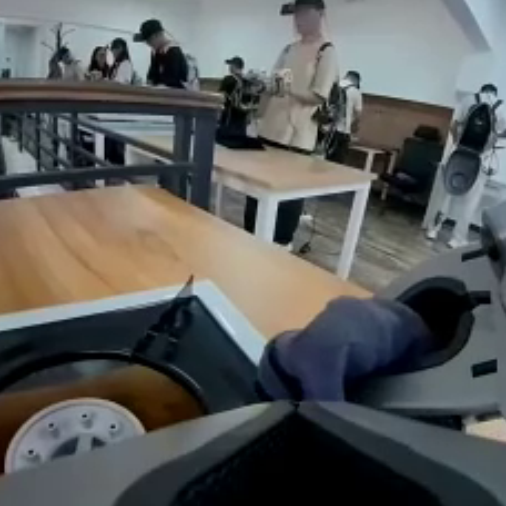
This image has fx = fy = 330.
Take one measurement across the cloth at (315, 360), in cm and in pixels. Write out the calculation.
True size ≈ 9.3 cm
Edge pixels: (259, 387), (416, 313)
Size in pixels = √((416 − 259)² + (387 − 313)²) = 174 px
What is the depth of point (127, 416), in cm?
14.6
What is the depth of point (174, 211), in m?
0.655
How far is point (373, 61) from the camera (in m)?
4.045
